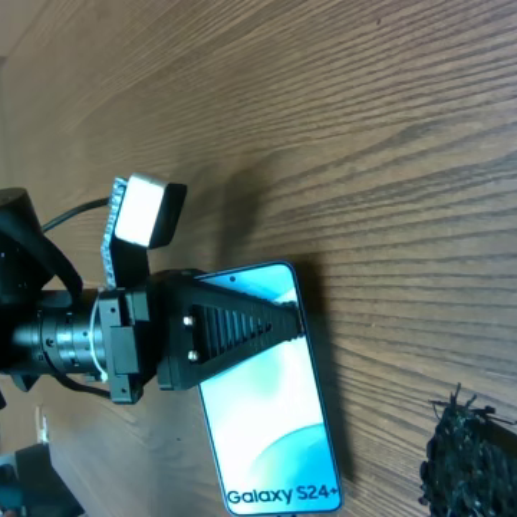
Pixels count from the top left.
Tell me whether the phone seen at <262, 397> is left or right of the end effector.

right

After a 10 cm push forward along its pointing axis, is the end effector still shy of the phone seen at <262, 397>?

yep

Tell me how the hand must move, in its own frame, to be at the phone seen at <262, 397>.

right 3.1 cm, down 13.0 cm, forward 15.7 cm

